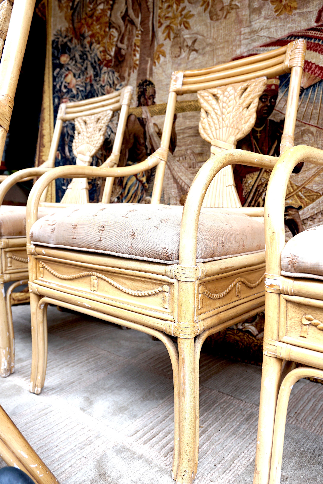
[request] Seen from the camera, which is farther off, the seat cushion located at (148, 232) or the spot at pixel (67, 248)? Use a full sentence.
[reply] Of the seat cushion located at (148, 232) and the spot at pixel (67, 248), the camera is farther from the spot at pixel (67, 248).
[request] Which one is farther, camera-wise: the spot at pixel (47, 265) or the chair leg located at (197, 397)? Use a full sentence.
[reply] Of the spot at pixel (47, 265) and the chair leg located at (197, 397), the one with the larger depth is the spot at pixel (47, 265).
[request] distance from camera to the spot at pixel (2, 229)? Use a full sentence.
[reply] The distance from the camera to the spot at pixel (2, 229) comes out to 1.48 metres.
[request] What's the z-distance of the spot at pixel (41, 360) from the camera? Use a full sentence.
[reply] Seen from the camera, the spot at pixel (41, 360) lies at a depth of 1.37 metres.
